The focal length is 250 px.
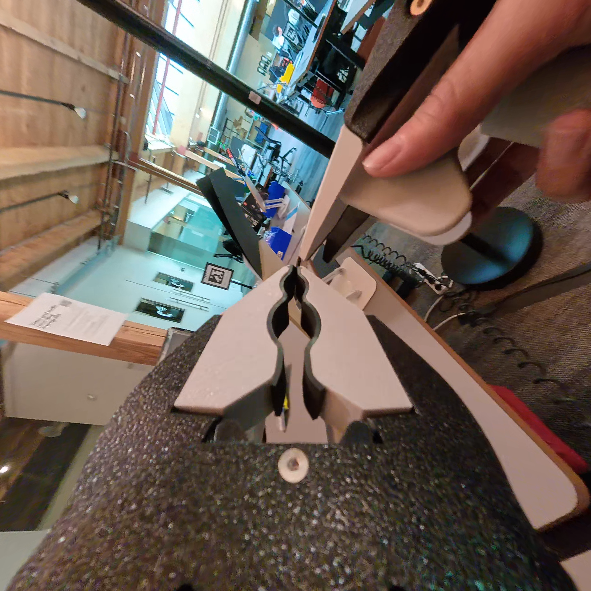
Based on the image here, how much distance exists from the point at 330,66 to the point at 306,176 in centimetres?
144.6

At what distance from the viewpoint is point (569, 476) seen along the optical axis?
279 millimetres

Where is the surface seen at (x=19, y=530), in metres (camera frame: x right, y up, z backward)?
(-4.204, -3.580, -3.777)

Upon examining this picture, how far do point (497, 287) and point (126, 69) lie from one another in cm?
621.0

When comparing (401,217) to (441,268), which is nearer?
(401,217)

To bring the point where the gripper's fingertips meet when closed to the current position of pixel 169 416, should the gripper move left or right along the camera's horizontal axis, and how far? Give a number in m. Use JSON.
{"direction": "left", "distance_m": 0.032}

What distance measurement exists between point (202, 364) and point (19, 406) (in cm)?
602.2

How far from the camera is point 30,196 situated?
331.4cm

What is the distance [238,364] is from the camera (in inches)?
3.01

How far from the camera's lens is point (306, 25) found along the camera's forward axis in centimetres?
379.0

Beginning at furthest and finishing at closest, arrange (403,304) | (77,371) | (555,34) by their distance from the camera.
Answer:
(77,371) > (403,304) > (555,34)

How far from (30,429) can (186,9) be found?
840.2 centimetres

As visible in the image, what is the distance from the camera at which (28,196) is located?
10.753 feet

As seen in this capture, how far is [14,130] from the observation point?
9.152 ft

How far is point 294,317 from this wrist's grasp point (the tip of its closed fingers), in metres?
0.440

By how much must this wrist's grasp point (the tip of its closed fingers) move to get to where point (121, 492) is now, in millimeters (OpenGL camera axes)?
(-34, -53, 104)

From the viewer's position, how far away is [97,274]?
4633 mm

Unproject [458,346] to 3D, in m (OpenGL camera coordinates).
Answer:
(0.756, -0.235, -1.150)

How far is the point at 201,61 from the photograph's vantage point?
63.3 centimetres

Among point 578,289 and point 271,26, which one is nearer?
point 578,289

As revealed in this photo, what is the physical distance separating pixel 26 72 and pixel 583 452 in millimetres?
5073

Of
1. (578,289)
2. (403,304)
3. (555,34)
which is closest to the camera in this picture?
(555,34)

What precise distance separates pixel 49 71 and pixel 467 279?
484.8 centimetres

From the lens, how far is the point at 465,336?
1.133 metres

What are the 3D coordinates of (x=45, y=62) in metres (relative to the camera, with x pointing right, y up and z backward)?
(-2.849, 2.656, -2.821)

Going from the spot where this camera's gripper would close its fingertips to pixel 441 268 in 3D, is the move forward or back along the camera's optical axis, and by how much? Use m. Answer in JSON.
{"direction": "forward", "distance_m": 1.196}

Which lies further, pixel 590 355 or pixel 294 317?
pixel 590 355
